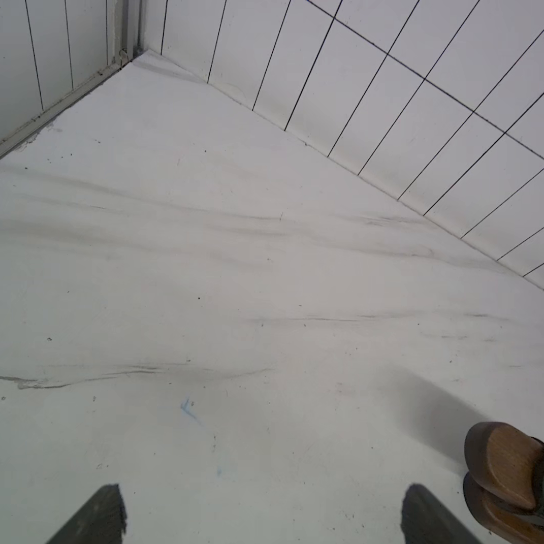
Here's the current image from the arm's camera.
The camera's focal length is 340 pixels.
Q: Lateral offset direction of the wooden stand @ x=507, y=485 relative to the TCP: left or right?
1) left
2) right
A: 2)
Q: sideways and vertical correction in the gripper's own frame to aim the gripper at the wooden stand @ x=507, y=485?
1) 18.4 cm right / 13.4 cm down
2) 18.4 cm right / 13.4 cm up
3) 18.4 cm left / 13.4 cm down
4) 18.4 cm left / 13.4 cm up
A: 1)
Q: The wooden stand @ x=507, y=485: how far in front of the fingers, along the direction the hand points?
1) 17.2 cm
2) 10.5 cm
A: 2)
